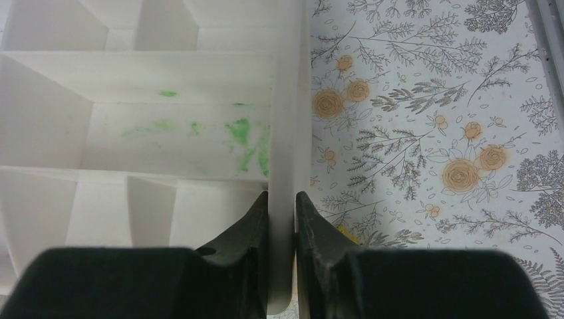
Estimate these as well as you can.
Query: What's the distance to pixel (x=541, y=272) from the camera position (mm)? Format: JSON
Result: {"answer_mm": 329}
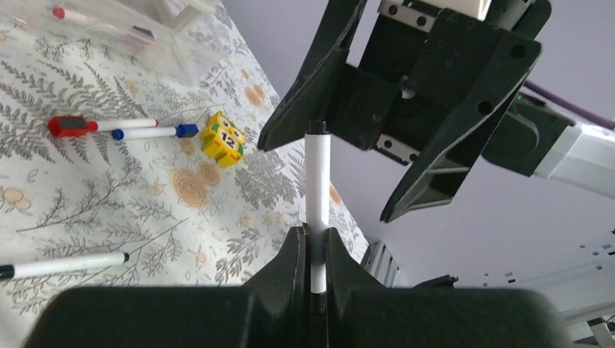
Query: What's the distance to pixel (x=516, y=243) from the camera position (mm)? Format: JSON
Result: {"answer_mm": 708}
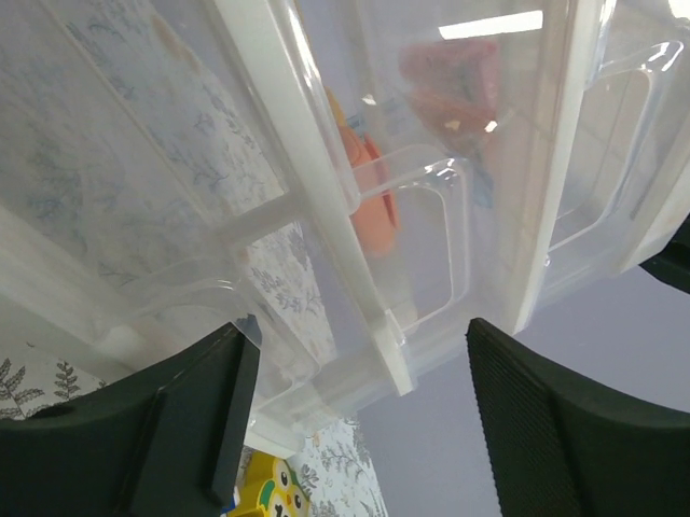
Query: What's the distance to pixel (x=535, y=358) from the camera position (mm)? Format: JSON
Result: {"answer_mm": 102}
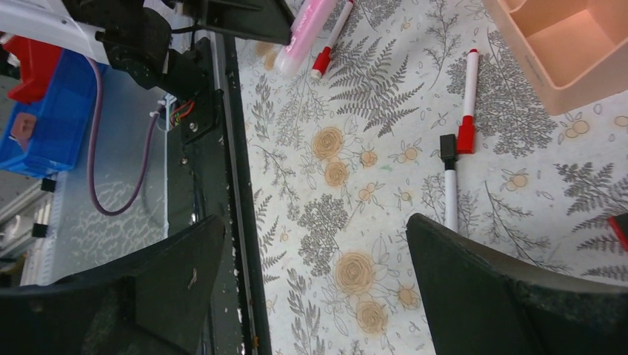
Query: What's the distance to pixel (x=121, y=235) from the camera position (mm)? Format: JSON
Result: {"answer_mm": 521}
